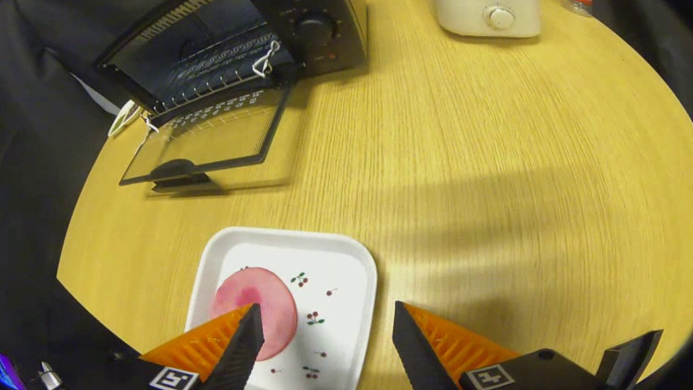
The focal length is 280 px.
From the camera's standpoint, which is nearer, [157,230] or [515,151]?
[515,151]

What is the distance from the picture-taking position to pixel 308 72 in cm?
27.9

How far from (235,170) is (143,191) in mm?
199

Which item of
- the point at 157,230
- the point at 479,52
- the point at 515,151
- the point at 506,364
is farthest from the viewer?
the point at 157,230

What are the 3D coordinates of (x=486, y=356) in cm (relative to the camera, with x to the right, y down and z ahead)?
(5.8, 7.4, 8.1)

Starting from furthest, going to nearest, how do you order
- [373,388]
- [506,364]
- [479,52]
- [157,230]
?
[157,230]
[479,52]
[373,388]
[506,364]

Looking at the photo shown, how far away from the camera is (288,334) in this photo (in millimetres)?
175

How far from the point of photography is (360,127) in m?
0.23

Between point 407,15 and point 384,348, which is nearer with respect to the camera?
point 384,348

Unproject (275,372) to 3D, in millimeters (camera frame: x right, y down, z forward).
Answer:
(-53, 158, 166)

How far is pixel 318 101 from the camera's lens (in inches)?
10.47

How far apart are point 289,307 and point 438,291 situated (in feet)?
0.34

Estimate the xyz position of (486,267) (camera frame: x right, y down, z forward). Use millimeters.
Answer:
(90, 52, 153)

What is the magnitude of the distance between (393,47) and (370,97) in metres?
0.09

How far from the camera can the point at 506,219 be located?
0.16 metres

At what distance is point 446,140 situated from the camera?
198 millimetres

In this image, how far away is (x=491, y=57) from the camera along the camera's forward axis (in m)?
0.21

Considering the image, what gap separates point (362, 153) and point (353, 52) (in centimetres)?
13.1

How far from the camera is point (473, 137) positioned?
19.1 centimetres

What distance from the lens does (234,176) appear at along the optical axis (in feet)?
0.86

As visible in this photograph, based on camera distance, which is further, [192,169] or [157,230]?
[157,230]

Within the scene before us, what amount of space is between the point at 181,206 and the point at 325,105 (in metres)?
0.21
